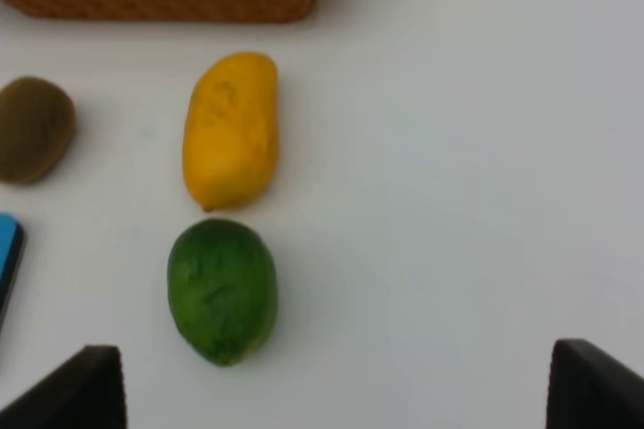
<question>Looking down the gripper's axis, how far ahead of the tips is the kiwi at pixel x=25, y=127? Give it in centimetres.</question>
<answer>30.1 cm</answer>
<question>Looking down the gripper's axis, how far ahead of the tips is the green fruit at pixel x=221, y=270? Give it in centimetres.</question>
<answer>19.0 cm</answer>
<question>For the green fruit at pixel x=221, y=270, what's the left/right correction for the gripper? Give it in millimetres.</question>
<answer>left 51 mm</answer>
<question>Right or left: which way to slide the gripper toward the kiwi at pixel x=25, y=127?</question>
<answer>left</answer>
